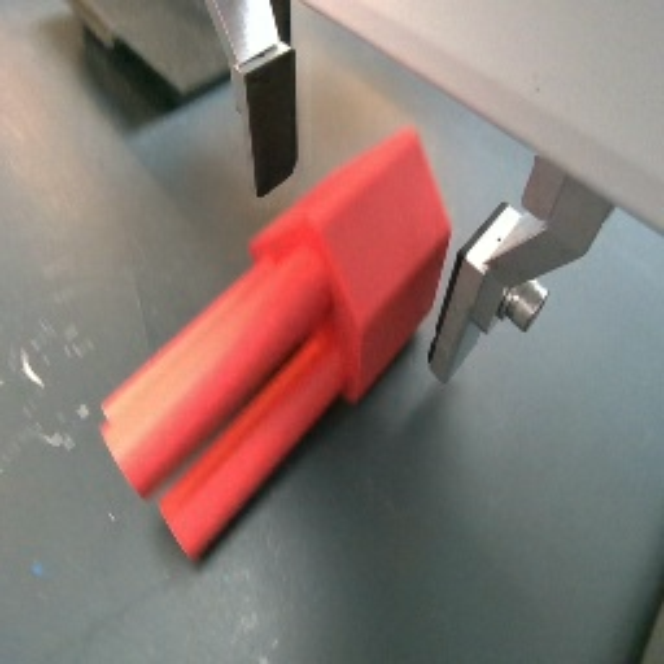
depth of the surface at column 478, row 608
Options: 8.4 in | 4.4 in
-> 4.4 in
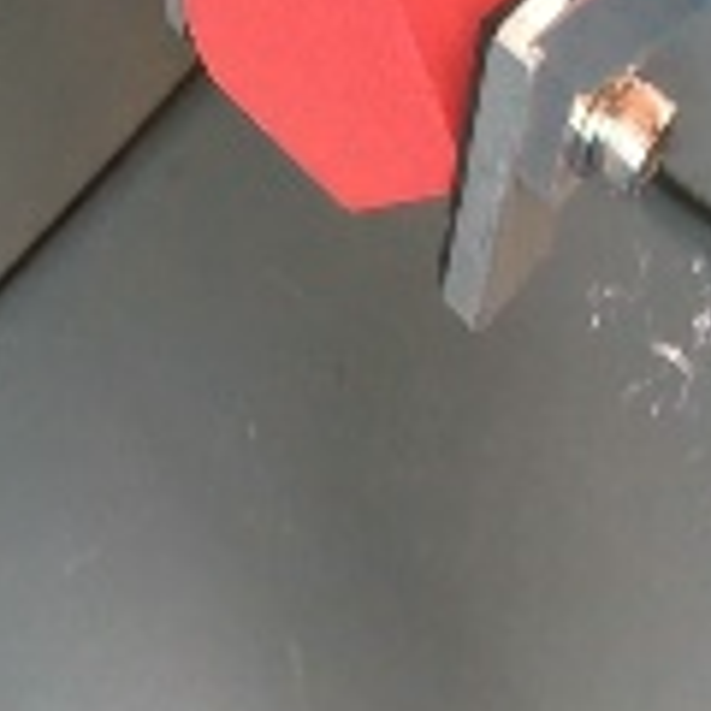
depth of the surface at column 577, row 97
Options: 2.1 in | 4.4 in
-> 4.4 in
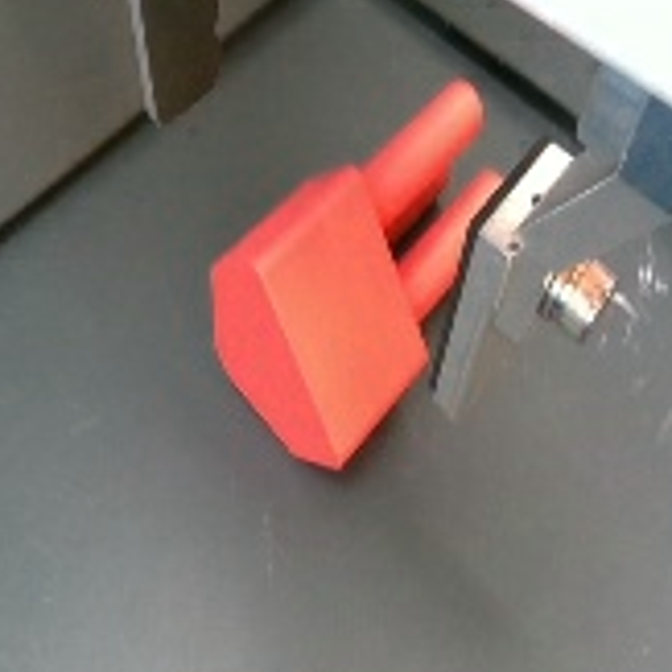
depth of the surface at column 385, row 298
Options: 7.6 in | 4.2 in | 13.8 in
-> 7.6 in
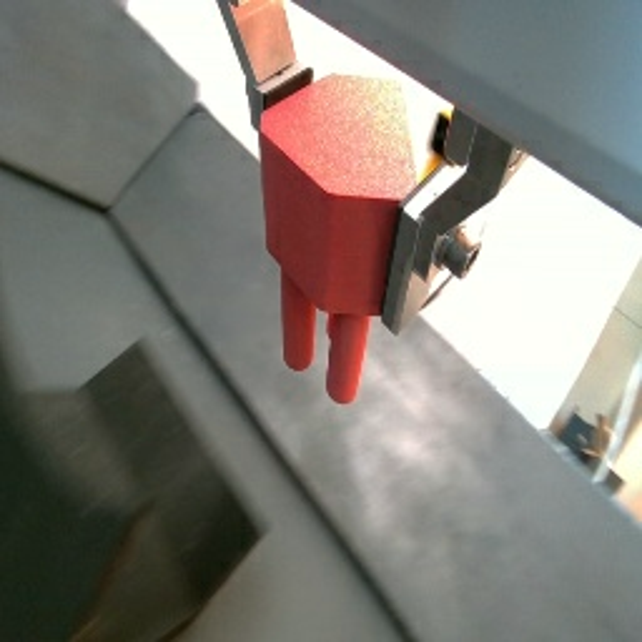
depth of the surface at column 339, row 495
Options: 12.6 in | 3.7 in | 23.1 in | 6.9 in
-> 12.6 in
